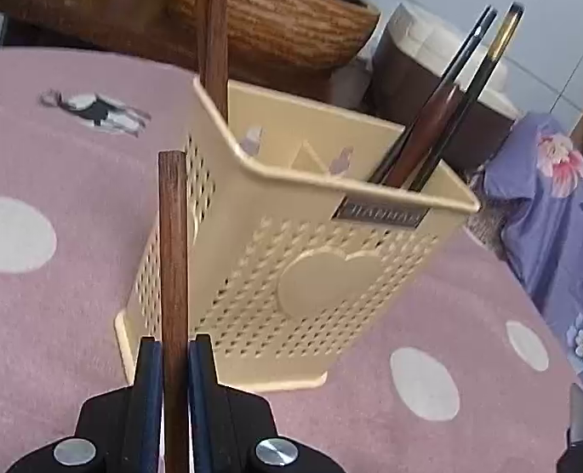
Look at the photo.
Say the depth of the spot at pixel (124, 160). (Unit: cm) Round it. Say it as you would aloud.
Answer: forty-two centimetres
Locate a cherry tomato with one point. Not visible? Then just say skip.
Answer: skip
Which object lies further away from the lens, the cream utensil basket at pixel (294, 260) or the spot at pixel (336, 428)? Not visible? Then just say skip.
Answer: the spot at pixel (336, 428)
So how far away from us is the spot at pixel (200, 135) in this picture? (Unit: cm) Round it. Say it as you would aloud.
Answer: twenty centimetres
